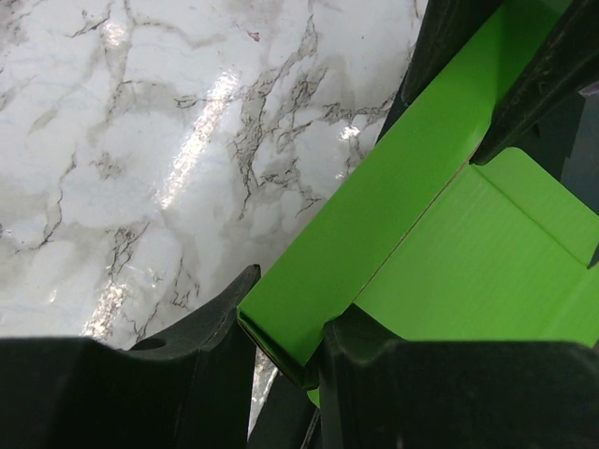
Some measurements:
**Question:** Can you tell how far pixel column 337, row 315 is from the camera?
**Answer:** The depth of pixel column 337, row 315 is 0.093 meters.

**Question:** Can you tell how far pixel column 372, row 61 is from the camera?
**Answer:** The depth of pixel column 372, row 61 is 0.272 meters.

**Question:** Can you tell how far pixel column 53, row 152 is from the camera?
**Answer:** The depth of pixel column 53, row 152 is 0.201 meters.

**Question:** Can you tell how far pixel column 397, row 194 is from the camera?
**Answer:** The depth of pixel column 397, row 194 is 0.098 meters.

